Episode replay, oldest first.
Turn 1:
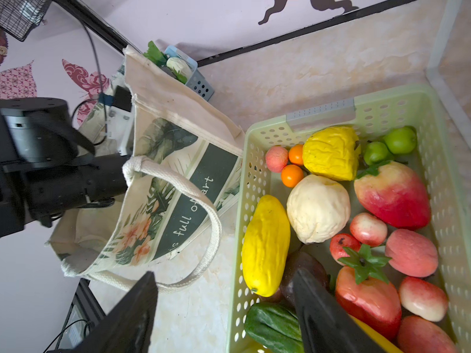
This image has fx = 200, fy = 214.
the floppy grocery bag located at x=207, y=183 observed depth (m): 0.293
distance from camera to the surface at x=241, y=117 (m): 0.437
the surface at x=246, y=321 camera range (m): 0.249
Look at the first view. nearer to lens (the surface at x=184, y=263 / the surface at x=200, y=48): surface at x=184, y=263
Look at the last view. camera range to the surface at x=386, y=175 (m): 0.224
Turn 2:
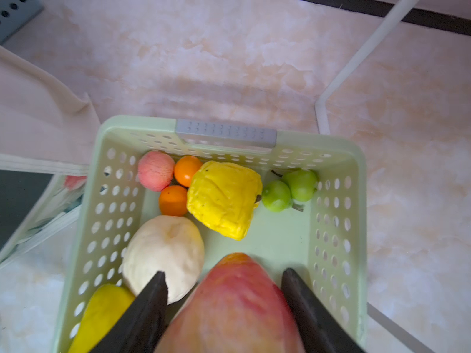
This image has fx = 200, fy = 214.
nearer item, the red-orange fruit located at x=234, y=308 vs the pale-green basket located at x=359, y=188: red-orange fruit
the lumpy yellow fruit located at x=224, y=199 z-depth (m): 0.166
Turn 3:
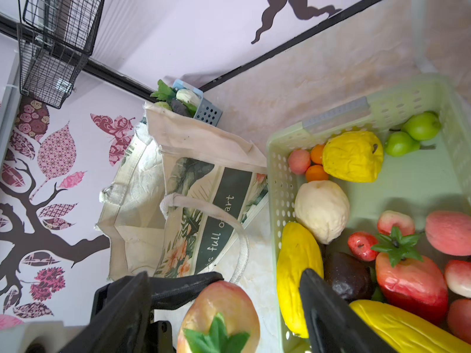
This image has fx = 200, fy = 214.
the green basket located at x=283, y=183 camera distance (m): 0.338
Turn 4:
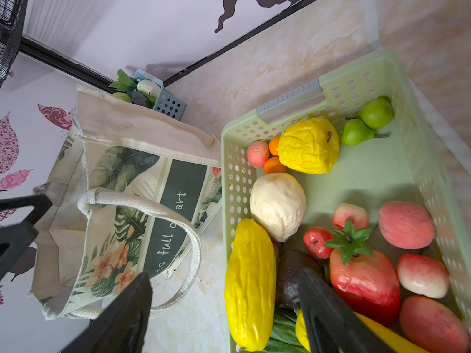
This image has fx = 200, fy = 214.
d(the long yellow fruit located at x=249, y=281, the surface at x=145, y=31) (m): 0.574
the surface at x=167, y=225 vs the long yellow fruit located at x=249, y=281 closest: long yellow fruit located at x=249, y=281
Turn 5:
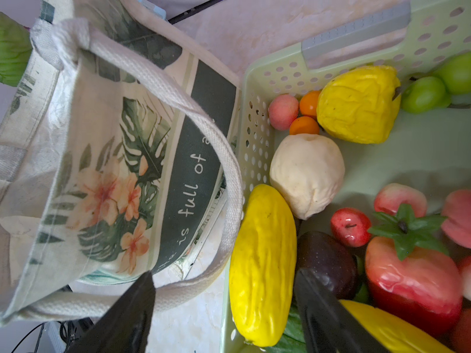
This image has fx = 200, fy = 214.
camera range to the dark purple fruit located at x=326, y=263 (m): 0.173
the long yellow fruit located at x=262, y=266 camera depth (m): 0.160
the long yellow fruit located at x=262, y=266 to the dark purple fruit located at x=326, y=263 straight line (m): 0.056
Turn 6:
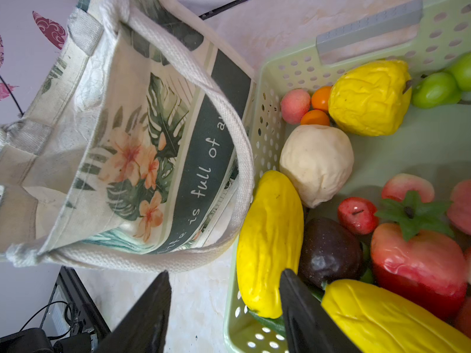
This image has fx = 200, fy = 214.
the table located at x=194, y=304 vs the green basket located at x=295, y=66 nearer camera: green basket
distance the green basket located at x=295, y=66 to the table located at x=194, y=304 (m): 0.343
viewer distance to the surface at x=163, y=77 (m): 0.153
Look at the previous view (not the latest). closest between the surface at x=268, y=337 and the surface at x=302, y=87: surface at x=268, y=337
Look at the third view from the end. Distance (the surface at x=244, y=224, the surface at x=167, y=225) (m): 0.124
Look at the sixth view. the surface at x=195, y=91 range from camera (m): 0.187
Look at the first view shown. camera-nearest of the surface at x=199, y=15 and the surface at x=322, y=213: surface at x=322, y=213
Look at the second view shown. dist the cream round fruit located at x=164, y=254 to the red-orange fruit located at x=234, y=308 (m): 0.108
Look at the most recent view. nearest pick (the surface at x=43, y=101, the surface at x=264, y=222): surface at x=264, y=222
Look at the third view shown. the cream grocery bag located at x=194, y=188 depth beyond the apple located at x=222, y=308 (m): 0.172
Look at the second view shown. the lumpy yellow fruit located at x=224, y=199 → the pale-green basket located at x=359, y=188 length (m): 0.102
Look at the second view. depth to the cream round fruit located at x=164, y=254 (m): 0.159
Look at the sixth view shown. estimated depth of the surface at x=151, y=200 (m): 0.161
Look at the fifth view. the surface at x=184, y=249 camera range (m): 0.235
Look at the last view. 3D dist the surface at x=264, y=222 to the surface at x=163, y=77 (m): 0.141
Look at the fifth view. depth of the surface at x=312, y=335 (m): 0.083
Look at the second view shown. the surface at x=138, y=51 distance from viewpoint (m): 0.252
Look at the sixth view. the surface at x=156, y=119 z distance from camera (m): 0.154
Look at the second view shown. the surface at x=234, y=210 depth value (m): 0.166
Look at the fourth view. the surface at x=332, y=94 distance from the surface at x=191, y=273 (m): 0.283
